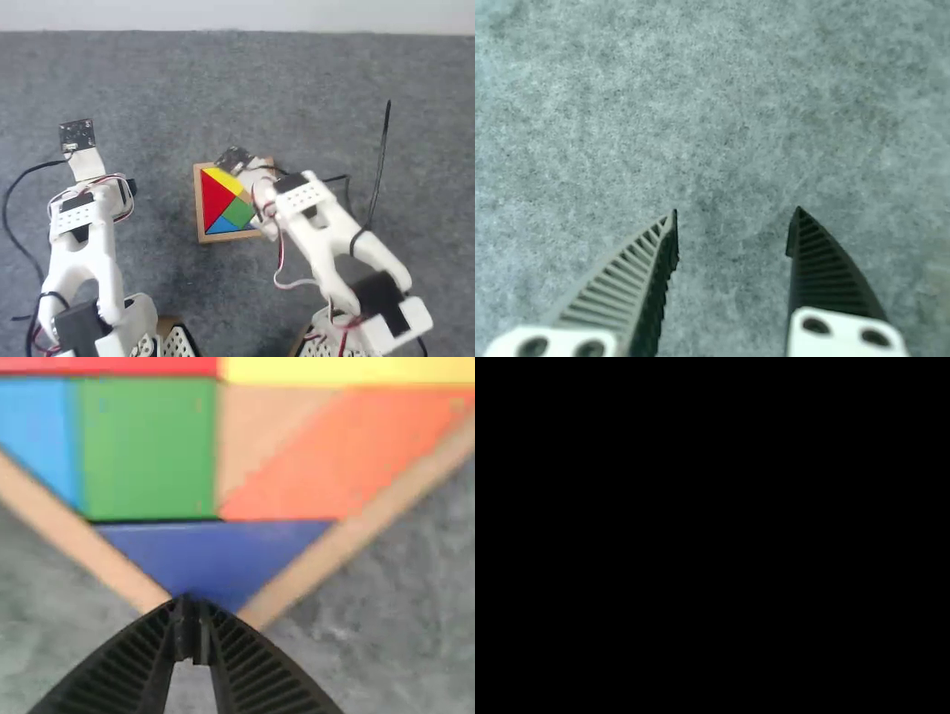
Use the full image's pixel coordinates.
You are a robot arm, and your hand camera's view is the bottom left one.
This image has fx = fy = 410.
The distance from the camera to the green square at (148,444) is 10.9 cm.
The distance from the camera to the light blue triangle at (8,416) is 10.4 cm.
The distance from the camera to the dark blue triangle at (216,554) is 12.1 cm.
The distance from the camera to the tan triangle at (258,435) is 11.0 cm.
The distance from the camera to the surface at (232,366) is 10.3 cm.
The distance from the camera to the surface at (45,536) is 12.2 cm.
